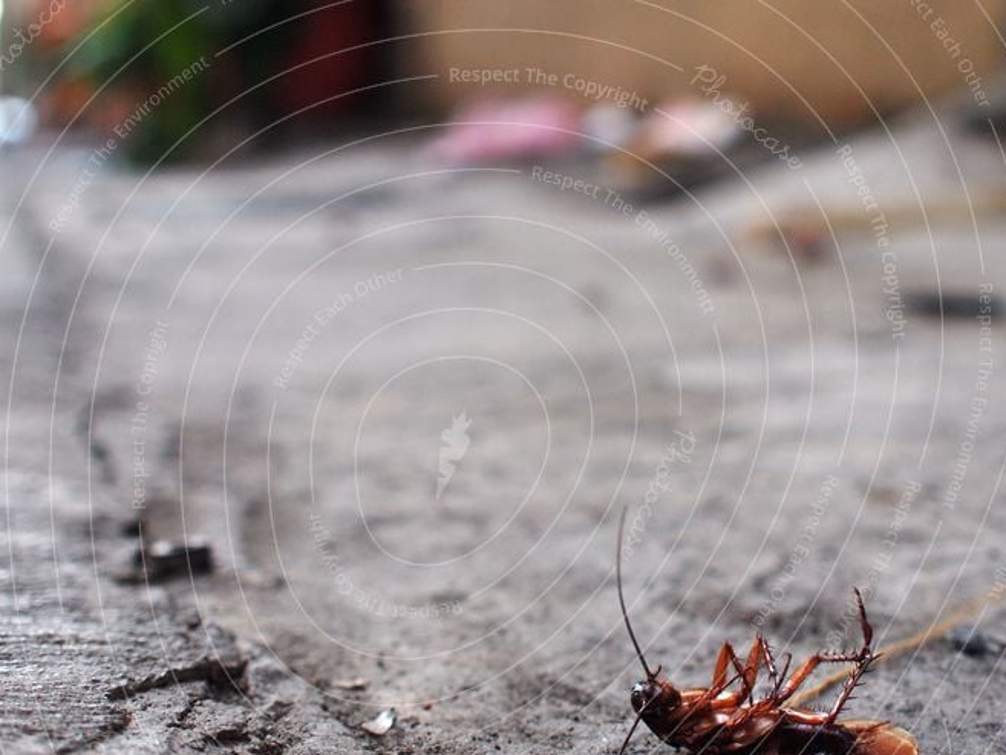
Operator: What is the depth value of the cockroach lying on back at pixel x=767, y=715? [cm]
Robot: 22.8
